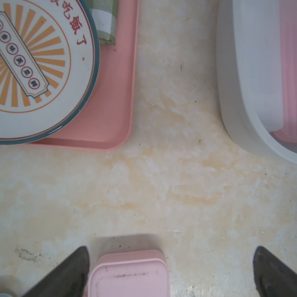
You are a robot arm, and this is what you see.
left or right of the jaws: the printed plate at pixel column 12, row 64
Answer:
left
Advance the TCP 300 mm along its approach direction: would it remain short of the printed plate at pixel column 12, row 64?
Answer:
nope
